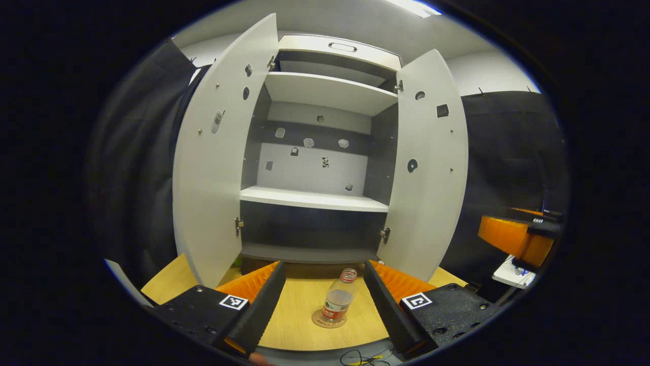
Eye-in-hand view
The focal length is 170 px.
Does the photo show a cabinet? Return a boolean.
True
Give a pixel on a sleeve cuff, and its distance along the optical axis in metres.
Not found.
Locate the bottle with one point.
(x=338, y=298)
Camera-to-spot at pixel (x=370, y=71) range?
Roughly 0.514 m.
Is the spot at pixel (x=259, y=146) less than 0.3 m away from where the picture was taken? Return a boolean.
False
